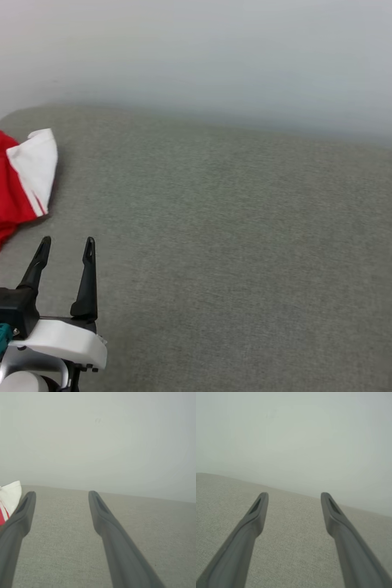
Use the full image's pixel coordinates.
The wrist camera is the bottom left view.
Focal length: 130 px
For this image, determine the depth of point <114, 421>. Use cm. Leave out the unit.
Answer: 58.7
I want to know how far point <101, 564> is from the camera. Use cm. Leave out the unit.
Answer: 24.7
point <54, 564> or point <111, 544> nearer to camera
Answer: point <111, 544>
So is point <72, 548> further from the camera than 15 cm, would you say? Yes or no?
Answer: yes
